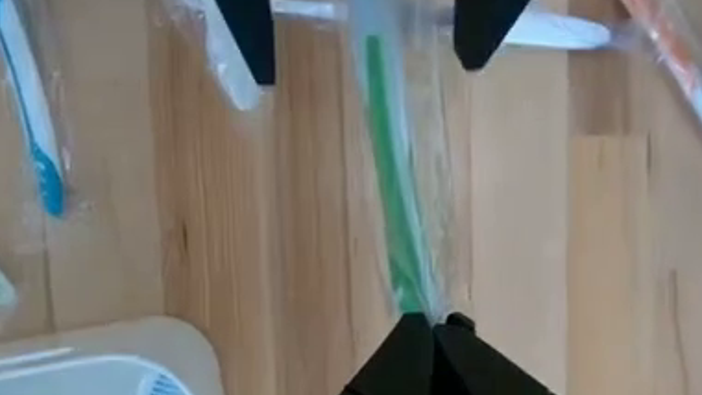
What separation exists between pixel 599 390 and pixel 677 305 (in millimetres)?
54

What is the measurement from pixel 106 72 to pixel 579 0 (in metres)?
0.197

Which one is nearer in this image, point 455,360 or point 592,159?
point 455,360

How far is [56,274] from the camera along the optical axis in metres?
0.242

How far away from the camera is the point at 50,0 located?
238 mm

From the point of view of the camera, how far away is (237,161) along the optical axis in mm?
248

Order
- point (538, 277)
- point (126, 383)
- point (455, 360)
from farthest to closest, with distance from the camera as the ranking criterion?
point (538, 277), point (126, 383), point (455, 360)

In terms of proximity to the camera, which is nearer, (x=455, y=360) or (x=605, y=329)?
(x=455, y=360)

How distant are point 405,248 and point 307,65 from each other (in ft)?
0.510

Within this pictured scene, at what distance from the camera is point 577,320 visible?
26.5cm

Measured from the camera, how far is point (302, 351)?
0.253 metres

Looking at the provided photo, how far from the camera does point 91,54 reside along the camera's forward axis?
0.241 metres

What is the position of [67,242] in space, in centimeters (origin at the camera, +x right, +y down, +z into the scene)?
(-11.3, 1.8, 24.2)

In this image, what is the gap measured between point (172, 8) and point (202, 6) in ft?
0.037

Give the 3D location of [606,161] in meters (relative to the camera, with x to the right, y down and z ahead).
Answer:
(0.114, -0.016, 0.263)

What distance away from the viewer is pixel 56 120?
240 millimetres

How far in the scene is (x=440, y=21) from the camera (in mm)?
253

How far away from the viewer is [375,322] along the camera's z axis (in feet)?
0.840

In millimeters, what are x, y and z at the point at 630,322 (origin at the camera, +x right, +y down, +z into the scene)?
(129, 57, 268)

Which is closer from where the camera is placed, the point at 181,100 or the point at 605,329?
the point at 181,100

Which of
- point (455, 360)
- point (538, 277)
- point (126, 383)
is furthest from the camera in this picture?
point (538, 277)

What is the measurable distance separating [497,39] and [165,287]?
176mm

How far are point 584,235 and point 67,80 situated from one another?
0.737 ft
